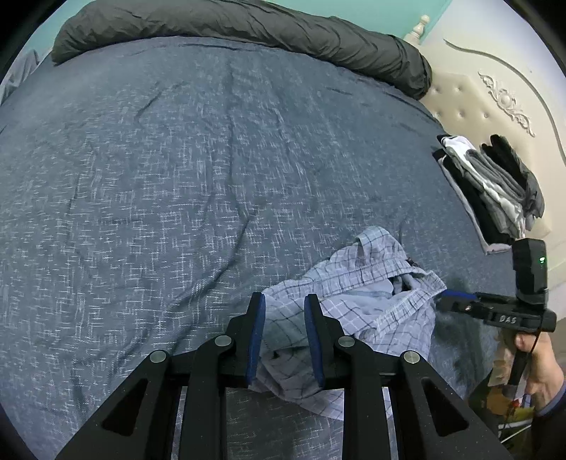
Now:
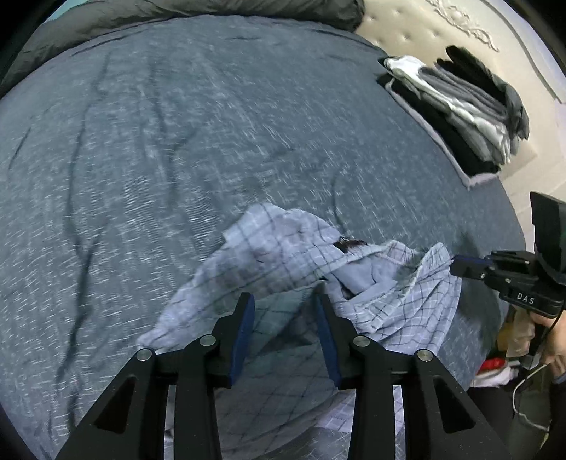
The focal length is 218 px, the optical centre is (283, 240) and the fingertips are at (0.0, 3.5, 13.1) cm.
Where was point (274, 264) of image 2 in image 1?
[378, 260]
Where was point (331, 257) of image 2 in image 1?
[405, 265]
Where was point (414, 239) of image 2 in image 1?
[443, 275]
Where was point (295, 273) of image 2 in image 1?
[388, 267]
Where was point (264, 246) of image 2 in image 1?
[377, 247]
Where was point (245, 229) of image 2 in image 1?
[369, 237]
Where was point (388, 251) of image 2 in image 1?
[429, 274]
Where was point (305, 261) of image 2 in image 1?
[393, 263]
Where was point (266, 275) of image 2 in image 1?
[372, 266]
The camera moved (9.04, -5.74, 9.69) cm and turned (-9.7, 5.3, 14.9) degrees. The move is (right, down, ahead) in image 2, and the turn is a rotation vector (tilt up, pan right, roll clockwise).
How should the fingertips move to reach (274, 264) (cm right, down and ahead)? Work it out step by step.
In image 1: (378, 260)
Lens distortion: too large to triangulate
Estimated depth ~ 14.6 cm
Right of the camera = (x - centre x) * depth / focal length = (274 - 283) * 14.6 / 218 = -0.6 cm
Down from the camera = (y - centre y) * depth / focal length = (264 - 240) * 14.6 / 218 = 1.6 cm
From the fingertips = (right, down, depth) - fingertips = (-0.6, 1.6, 14.6) - (0.0, 3.5, 13.1) = (-0.6, -1.9, 1.5) cm
Between the fingers? no
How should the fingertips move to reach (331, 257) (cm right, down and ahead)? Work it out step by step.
In image 1: (405, 265)
Lens distortion: large, but it has little effect on this depth
Corrected for the turn = (405, 265) rotated by (9.7, -5.3, -14.9) degrees = (378, 200)
Shift in y = 200 - 257 = -57 px
Pixels from centre = 200 - 240 = -40 px
Depth = (focal length * move down - pixels from centre * move ahead) / shift = (218 * (-5.74) - (-40) * 9.69) / (-57) = (-1251.32 - (-387.6)) / (-57) = -863.72 / (-57) = 15.2 cm
Right of the camera = (x - centre x) * depth / focal length = (331 - 283) * 15.2 / 218 = 3.3 cm
Down from the camera = (y - centre y) * depth / focal length = (257 - 240) * 15.2 / 218 = 1.2 cm
From the fingertips = (right, down, depth) - fingertips = (3.3, 1.2, 15.2) - (0.0, 3.5, 13.1) = (3.3, -2.3, 2.1) cm
Between the fingers? no
